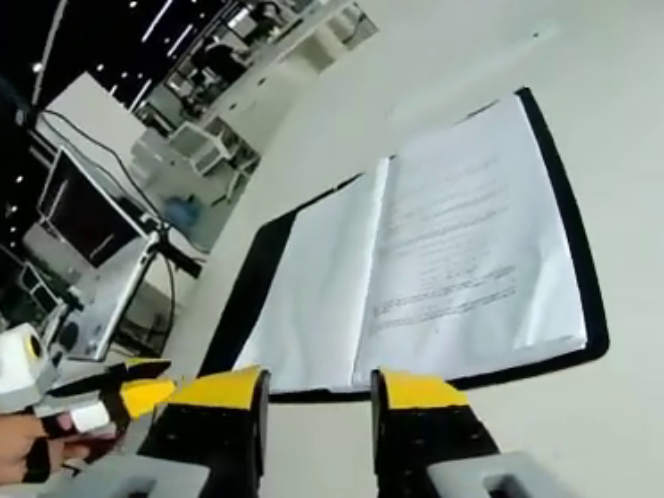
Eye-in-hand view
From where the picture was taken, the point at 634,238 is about twenty centimetres away.
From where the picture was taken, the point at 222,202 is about three hundred sixty-three centimetres away.
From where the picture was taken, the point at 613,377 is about seventeen centimetres away.
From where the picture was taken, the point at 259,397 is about nine centimetres away.
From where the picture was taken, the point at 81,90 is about three hundred seventy-six centimetres away.
